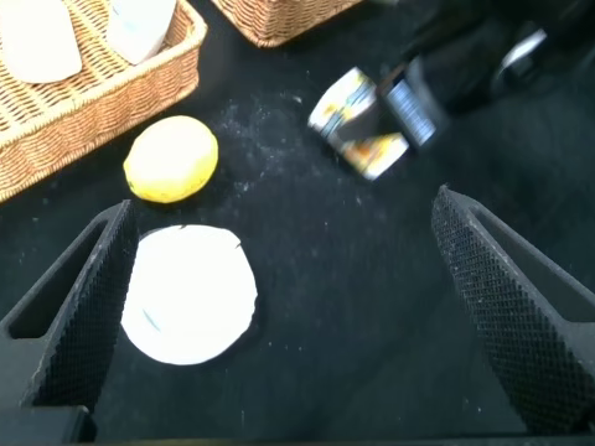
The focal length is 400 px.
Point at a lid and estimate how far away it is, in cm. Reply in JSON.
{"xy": [189, 295], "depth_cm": 30.2}
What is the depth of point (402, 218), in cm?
39.0
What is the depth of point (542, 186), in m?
0.441
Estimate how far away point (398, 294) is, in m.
0.357
